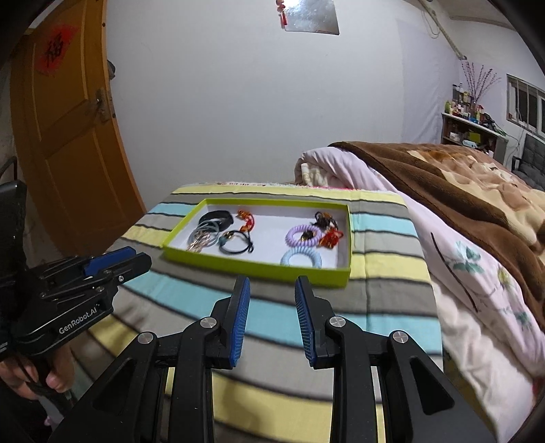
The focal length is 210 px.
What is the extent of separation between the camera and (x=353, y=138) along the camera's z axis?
1424 mm

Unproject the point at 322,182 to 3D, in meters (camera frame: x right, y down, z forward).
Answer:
(0.163, -0.128, 0.668)

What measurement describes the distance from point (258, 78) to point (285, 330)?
1325 millimetres

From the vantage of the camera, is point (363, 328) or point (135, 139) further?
point (135, 139)

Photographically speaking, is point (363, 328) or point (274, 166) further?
point (274, 166)

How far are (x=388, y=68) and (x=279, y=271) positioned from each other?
5.893 ft

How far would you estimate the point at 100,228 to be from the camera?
999 millimetres

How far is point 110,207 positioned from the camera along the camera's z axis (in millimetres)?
945

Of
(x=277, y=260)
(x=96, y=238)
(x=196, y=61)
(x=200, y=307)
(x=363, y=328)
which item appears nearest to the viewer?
(x=363, y=328)

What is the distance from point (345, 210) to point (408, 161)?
0.45 meters

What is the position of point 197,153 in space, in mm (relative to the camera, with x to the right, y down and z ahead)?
(-477, -437, 1244)

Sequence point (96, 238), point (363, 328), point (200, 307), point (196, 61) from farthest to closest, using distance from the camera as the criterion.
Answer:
point (96, 238) → point (196, 61) → point (200, 307) → point (363, 328)

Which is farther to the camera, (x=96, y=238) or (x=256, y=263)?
(x=96, y=238)

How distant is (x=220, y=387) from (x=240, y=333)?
0.14 metres

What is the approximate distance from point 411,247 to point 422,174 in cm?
37.6

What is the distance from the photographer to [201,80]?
1.00m

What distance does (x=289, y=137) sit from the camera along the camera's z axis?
4.351 feet

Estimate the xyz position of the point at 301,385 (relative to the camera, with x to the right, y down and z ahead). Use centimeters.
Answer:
(2.8, 15.3, 15.3)

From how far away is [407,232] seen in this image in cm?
30.8

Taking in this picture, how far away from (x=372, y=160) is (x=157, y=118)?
47.67 inches

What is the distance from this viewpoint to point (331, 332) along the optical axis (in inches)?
2.85

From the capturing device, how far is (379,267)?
254 mm

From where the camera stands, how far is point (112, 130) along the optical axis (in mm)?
729
